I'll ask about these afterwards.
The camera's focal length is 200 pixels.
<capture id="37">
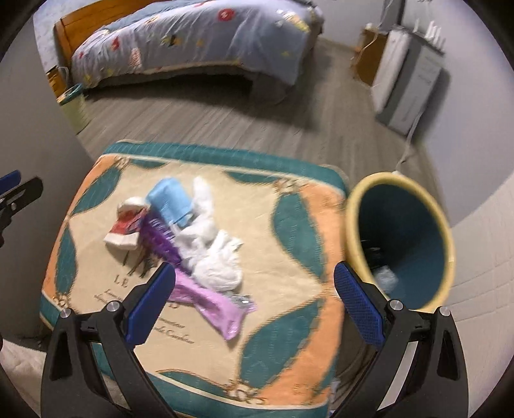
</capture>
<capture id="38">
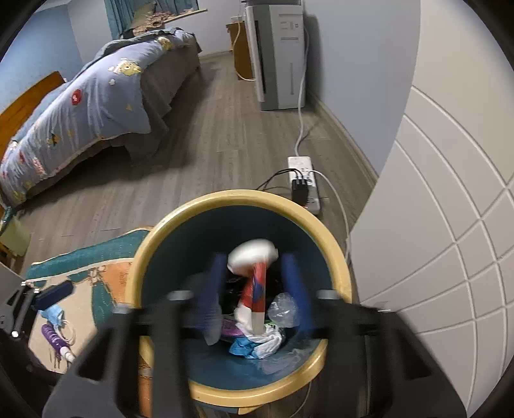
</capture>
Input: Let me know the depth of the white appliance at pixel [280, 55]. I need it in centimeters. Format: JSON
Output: {"estimate_cm": 68.0}
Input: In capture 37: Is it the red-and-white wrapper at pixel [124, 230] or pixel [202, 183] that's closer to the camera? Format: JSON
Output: {"estimate": "red-and-white wrapper at pixel [124, 230]"}
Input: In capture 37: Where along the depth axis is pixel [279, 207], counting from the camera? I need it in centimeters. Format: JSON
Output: {"estimate_cm": 28.3}
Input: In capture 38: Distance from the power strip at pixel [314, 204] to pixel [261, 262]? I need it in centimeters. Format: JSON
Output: {"estimate_cm": 40.3}
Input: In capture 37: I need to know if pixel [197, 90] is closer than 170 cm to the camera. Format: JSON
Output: {"estimate": true}
